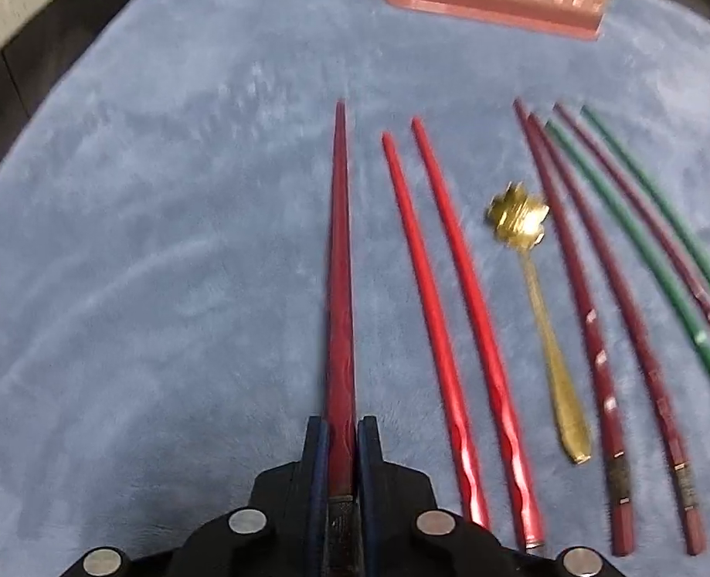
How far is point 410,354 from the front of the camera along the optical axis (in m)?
0.172

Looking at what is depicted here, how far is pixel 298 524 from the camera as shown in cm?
7.2

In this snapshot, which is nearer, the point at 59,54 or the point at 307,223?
the point at 307,223

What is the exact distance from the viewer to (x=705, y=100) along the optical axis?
0.309m

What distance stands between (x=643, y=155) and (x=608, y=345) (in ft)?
0.479

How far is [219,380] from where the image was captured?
0.161m

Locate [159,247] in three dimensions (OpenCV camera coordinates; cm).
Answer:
(-8.2, -1.8, 18.7)

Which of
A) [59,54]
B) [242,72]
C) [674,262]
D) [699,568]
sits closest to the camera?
[699,568]

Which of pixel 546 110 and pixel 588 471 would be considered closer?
pixel 588 471

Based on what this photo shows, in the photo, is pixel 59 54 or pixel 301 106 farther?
pixel 59 54

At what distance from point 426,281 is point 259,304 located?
65mm

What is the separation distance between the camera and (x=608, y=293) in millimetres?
192

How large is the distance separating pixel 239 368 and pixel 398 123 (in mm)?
149

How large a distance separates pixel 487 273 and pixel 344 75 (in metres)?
0.146

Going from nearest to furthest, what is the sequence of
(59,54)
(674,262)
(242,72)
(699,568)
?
(699,568) → (674,262) → (242,72) → (59,54)

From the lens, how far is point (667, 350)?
18.0 cm

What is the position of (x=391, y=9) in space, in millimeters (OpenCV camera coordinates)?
(28, -206, 307)

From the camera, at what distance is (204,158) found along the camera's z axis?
0.215 m

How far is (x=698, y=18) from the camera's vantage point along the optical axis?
0.446 meters

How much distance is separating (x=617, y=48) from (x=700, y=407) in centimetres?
31.3

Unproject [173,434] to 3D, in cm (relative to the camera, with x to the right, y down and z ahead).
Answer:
(-6.3, 5.0, 15.0)

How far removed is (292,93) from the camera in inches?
9.61

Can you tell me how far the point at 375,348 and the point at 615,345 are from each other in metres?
0.103
